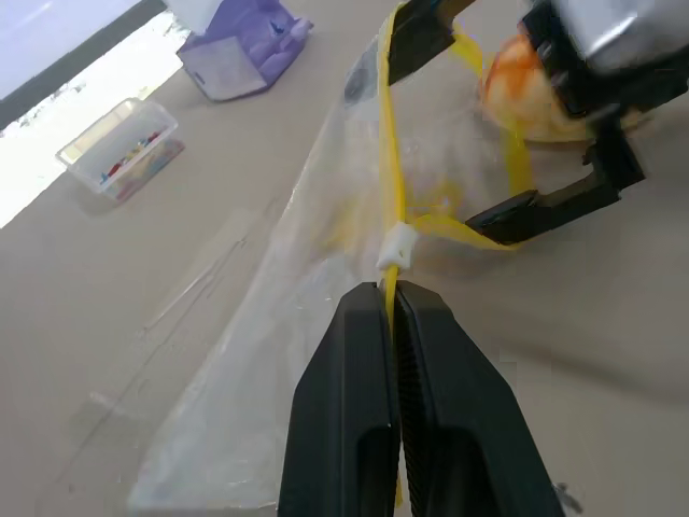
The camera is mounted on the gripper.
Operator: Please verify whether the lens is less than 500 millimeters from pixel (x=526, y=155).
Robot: Yes.
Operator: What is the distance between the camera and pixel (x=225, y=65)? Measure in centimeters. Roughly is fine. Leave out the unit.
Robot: 40
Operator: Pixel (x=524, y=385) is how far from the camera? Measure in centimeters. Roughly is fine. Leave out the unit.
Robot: 14
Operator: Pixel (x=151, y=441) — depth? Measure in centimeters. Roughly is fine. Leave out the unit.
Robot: 19
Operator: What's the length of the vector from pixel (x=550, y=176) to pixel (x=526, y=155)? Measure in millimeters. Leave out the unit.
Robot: 21
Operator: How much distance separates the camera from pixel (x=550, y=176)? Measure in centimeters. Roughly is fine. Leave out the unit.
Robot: 20
